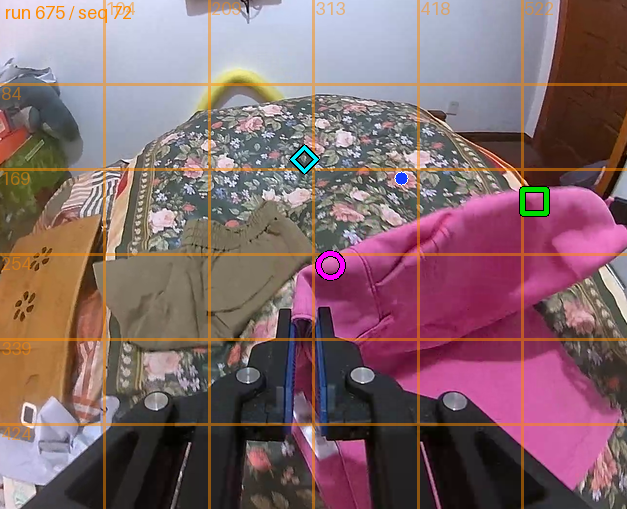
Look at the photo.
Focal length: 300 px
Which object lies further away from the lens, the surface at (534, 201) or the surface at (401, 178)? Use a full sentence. In this photo, of the surface at (534, 201) and the surface at (401, 178), the more distant one is the surface at (401, 178).
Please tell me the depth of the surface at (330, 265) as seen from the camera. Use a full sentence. Judging by eye, the surface at (330, 265) is 12 cm from the camera.
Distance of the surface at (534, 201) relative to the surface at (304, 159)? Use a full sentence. A string stretched from the surface at (304, 159) to the surface at (534, 201) would measure 52 cm.
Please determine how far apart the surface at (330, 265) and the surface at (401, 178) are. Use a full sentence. A straight line from the surface at (330, 265) to the surface at (401, 178) would be 46 cm long.
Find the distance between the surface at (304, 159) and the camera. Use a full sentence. The scene depth at the surface at (304, 159) is 60 cm.
